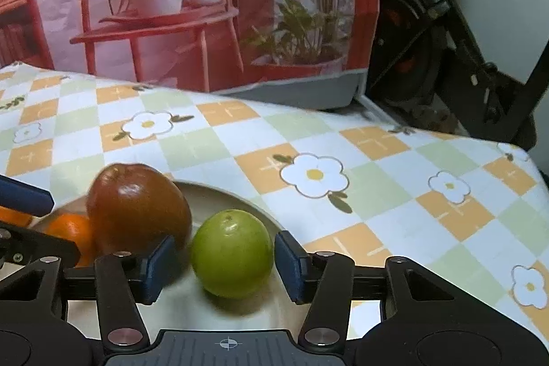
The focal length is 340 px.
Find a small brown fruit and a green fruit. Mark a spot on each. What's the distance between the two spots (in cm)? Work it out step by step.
Small brown fruit: at (133, 206), depth ≈ 17.0 cm
Green fruit: at (231, 248), depth ≈ 15.6 cm
Offset in the image plane ≈ 5.4 cm
Depth offset = 17.0 - 15.6 = 1.4 cm
Distance = sqrt(offset in the image plane^2 + depth offset^2) = sqrt(5.4^2 + 1.4^2) = 5.6 cm
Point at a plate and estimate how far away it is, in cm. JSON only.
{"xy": [183, 307], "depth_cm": 17.5}
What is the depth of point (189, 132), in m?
0.327
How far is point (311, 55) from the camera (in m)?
1.028
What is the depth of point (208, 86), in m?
0.987
